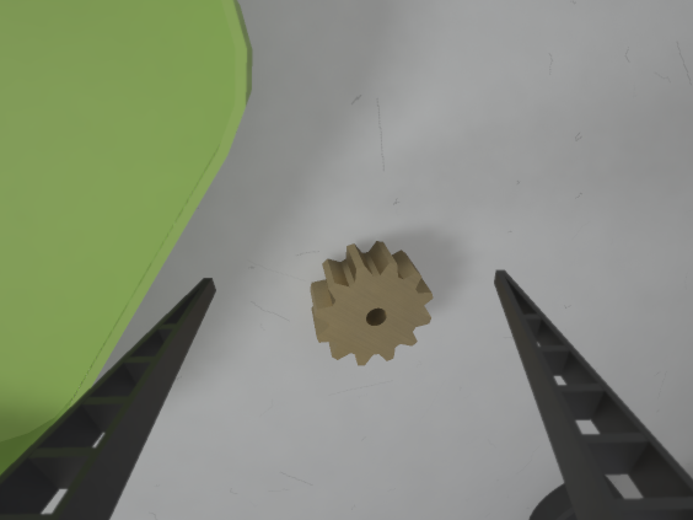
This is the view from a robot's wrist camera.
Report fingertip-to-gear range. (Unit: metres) 0.050 meters
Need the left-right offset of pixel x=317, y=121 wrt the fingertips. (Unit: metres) left 0.017 meters
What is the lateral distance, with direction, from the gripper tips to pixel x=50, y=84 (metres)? left 0.102 meters
